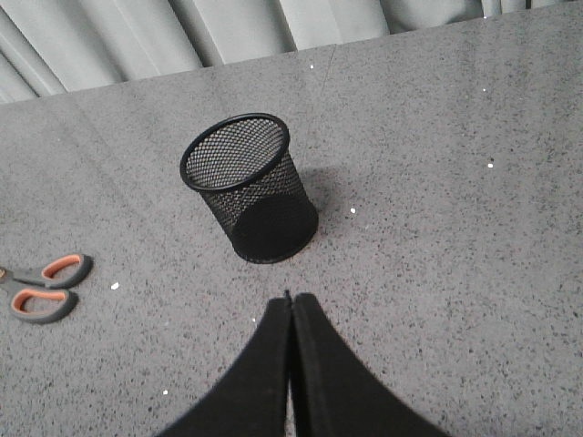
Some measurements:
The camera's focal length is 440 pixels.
Is the bucket more than 9.6 centimetres wide, edge to edge?
(1) Yes (2) No
2
Okay, and how long is the bucket?
(1) 12 centimetres (2) 7 centimetres
1
Please compute the straight-line distance between the scissors at pixel [46, 287] and the bucket at pixel [250, 187].
(1) 26 centimetres (2) 16 centimetres
1
The scissors are how far from the camera?
(1) 86 centimetres (2) 167 centimetres (3) 44 centimetres
3
Tell me how far into the scene the bucket sits, measured from the camera.
(1) 45 centimetres (2) 32 centimetres (3) 65 centimetres (4) 94 centimetres
2
